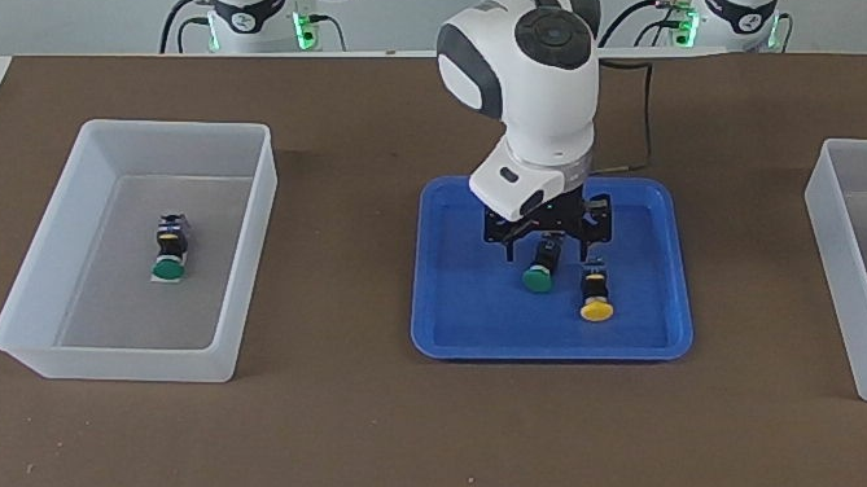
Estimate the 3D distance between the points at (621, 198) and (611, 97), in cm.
20.0
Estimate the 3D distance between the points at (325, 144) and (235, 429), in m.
0.42
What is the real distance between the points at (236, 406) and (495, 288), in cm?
33.4
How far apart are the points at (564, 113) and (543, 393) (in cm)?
36.0
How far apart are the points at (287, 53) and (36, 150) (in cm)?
42.0
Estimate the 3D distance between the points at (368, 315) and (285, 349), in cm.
10.5
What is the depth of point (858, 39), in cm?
211.1
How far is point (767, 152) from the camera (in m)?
1.13
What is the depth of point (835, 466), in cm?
87.7
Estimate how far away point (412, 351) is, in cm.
94.5
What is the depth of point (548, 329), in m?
0.97
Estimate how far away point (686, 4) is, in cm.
142.4
